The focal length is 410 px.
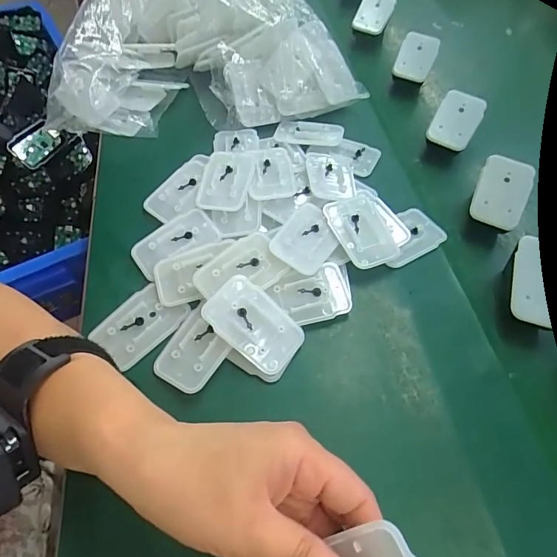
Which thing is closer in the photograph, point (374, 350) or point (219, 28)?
point (374, 350)

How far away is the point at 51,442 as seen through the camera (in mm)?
212

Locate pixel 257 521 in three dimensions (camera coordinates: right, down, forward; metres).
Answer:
(-0.009, 0.099, 0.168)

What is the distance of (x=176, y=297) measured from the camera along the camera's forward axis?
1.028 ft

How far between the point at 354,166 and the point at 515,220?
0.148 m

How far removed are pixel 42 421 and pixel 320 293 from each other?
193 millimetres

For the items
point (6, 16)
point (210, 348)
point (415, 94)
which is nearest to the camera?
point (210, 348)

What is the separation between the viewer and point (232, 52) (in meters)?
0.406

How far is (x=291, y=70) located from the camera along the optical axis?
1.346 ft

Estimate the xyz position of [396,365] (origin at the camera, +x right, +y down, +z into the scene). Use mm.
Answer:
(84, 62, 293)

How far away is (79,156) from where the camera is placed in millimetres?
561

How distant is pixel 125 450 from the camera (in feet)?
0.594

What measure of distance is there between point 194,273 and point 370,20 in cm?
41.3

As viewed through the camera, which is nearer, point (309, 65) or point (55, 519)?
point (55, 519)

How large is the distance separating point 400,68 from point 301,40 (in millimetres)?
121

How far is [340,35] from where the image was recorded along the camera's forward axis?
1.752 feet

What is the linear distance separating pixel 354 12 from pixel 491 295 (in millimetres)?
398

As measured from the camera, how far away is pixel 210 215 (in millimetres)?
349

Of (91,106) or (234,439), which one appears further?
(91,106)

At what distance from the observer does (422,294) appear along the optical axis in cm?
32.1

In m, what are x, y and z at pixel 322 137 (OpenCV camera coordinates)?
(0.044, -0.142, 0.413)

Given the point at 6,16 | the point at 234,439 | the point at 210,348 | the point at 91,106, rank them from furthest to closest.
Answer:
1. the point at 6,16
2. the point at 91,106
3. the point at 210,348
4. the point at 234,439

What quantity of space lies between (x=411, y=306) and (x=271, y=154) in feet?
0.612
